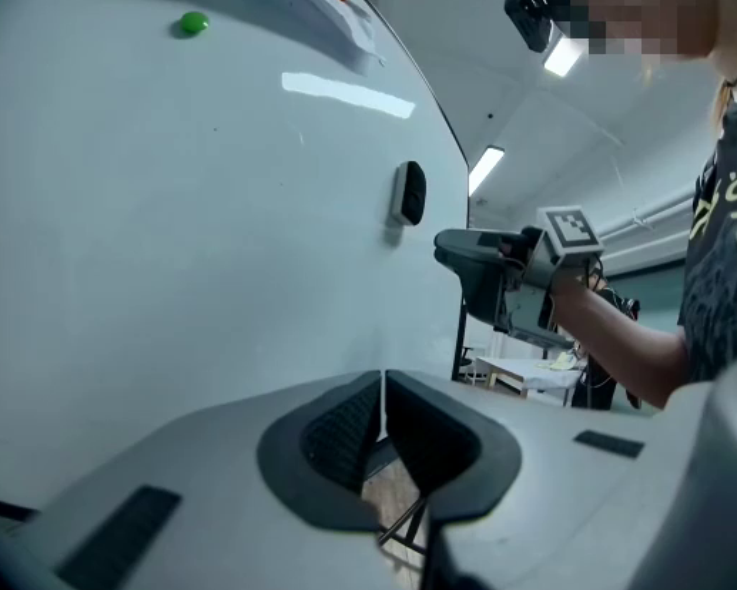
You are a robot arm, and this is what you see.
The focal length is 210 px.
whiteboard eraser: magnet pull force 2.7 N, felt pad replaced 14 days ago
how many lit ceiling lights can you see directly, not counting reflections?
Two
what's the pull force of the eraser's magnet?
2.7 N
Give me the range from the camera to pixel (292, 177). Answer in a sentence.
I'd say 20.0 centimeters.
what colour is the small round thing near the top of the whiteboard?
It's bright green.
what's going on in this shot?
A gripper faces a whiteboard with an eraser stuck on it, while a person at the right holds another gripper up near the board.
